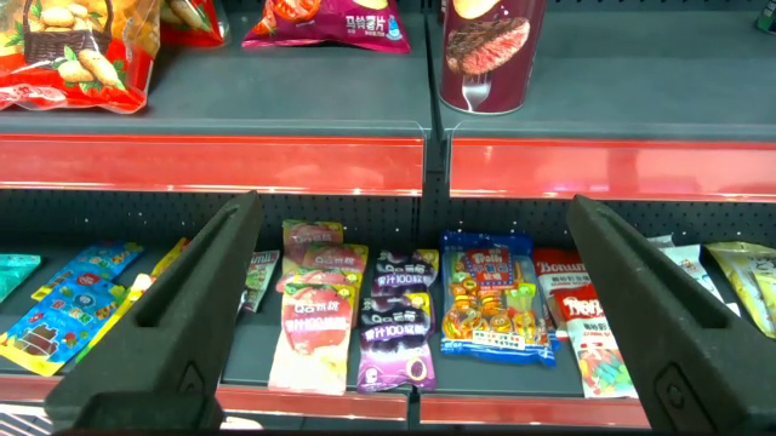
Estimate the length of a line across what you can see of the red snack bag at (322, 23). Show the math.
Actual span ≈ 14.0 cm
Endpoints: (259, 22), (401, 26)
Apparent span = √((401 − 259)² + (26 − 22)²) = 142 px
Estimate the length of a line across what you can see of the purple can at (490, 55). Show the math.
Actual span ≈ 6.0 cm
Endpoints: (442, 52), (532, 58)
Apparent span = √((532 − 442)² + (58 − 52)²) = 90 px
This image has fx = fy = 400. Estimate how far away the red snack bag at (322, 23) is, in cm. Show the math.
Distance = focal length × actual span / apparent span = 400 × 14.0 / 142 = 39.4 cm
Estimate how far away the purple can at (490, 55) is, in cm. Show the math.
Distance = focal length × actual span / apparent span = 400 × 6.0 / 90 = 26.7 cm
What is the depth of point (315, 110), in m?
0.290
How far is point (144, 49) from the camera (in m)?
0.328
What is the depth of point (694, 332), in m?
0.076
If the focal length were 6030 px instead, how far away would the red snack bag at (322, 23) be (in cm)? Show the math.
Distance = focal length × actual span / apparent span = 6030 × 14.0 / 142 = 594.5 cm
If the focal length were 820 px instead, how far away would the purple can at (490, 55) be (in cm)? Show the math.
Distance = focal length × actual span / apparent span = 820 × 6.0 / 90 = 54.7 cm
